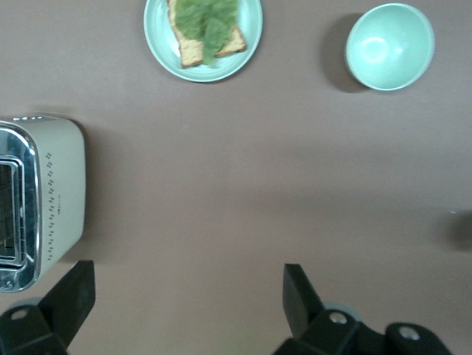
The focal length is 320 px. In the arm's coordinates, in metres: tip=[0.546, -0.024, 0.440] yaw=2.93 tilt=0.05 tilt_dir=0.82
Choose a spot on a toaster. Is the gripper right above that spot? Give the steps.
Toaster: pixel (12, 196)
Going straight down, the gripper lands at: (209, 162)
Offset right in the picture ≈ -0.273 m
Offset up in the picture ≈ -0.021 m
Picture right, in the arm's axes = (cos(yaw), sin(yaw)) = (cos(2.93), sin(2.93)) = (-0.978, 0.210)
Picture up, in the arm's axes = (-sin(yaw), cos(yaw)) = (-0.210, -0.978)
Move = offset right × picture right + offset up × picture up = -0.273 × (-0.978, 0.210) + (-0.021) × (-0.210, -0.978) = (0.271, -0.037) m
Target = tip + move = (0.546, -0.024) + (0.271, -0.037) = (0.817, -0.061) m
Length of the move = √(0.271² + (-0.037)²) = 0.274 m
Lined up (within 0.02 m)? 0.274 ≥ 0.02, so no
